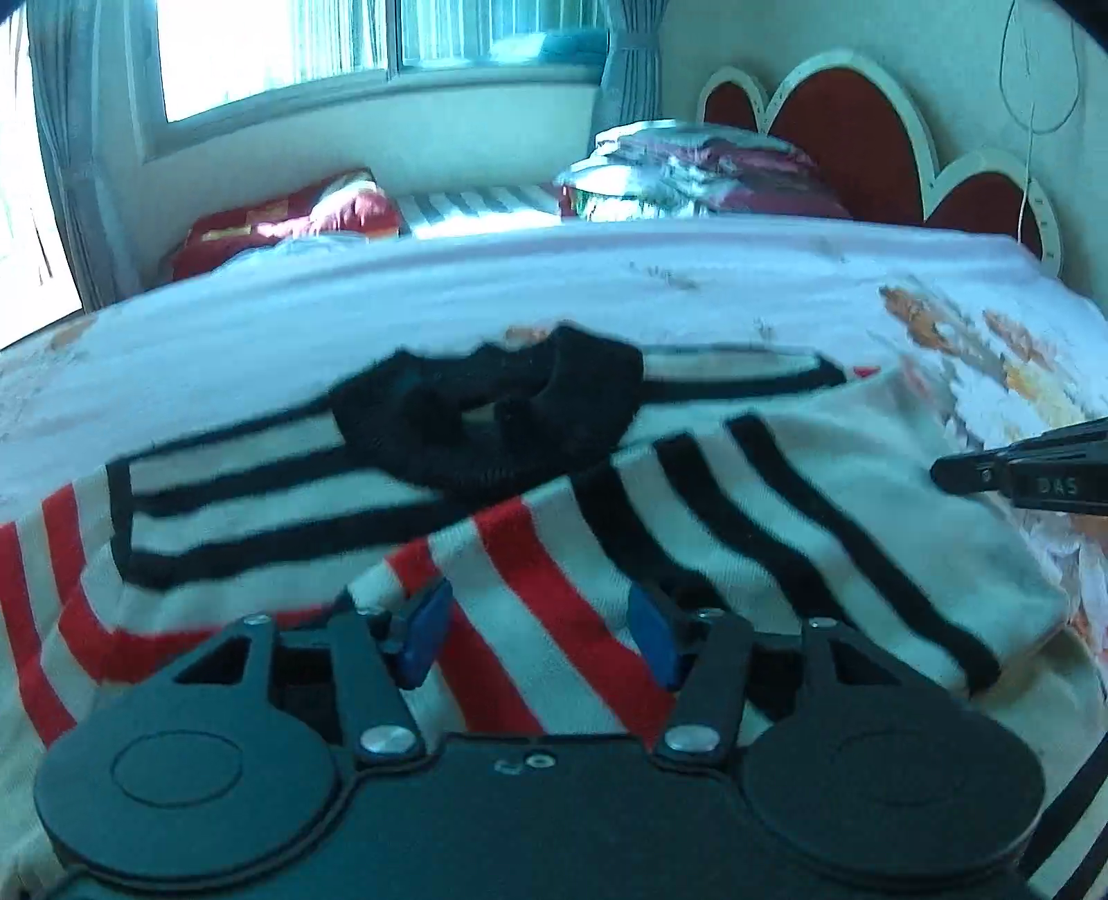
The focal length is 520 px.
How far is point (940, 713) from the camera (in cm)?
5.3
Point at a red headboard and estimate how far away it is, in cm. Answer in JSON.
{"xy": [840, 107], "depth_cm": 102.1}
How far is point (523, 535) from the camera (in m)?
0.180
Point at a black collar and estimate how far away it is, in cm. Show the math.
Pixel: (559, 401)
Edge pixels: (346, 441), (641, 395)
Size in pixels = √((641 - 346)² + (441 - 395)²) = 299 px
Actual size ≈ 14.1 cm
Depth = focal length × actual size / size in pixels = 520 × 14.1 / 299 = 24.5 cm
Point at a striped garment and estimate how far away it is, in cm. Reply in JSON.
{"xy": [190, 536], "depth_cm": 17.7}
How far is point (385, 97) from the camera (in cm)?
130.6
